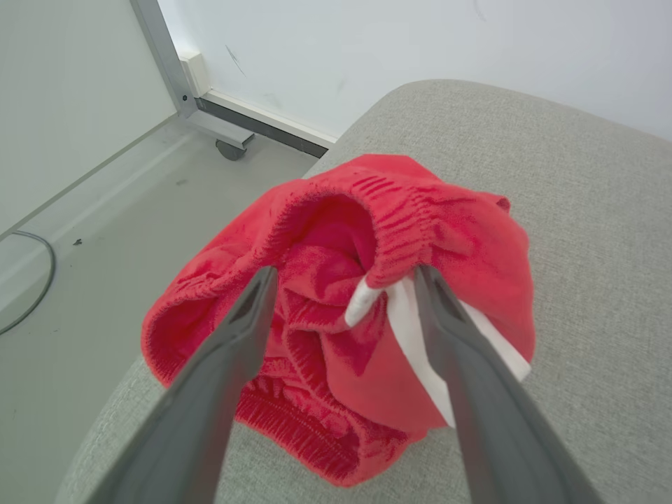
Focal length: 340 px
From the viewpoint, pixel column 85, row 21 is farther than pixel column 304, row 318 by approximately forty-three centimetres.
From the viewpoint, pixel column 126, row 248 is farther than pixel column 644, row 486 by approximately fifty-six centimetres.
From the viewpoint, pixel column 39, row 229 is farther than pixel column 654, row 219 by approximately forty-two centimetres.
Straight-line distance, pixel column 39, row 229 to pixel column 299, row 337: eighty-one centimetres.
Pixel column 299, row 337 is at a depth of thirteen centimetres.
